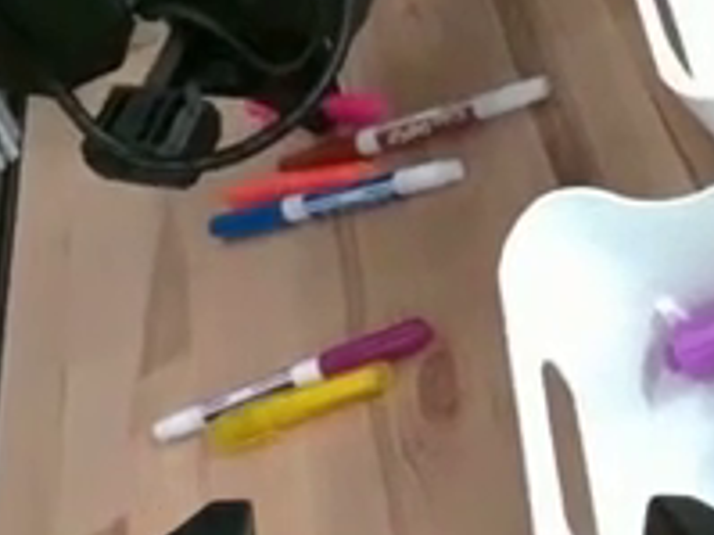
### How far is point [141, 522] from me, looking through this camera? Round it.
0.47 m

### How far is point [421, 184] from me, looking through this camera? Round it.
0.47 m

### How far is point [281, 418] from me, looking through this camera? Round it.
0.45 m

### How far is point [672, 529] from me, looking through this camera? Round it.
0.10 m

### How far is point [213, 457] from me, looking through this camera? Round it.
0.47 m

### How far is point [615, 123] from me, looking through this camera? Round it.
0.43 m

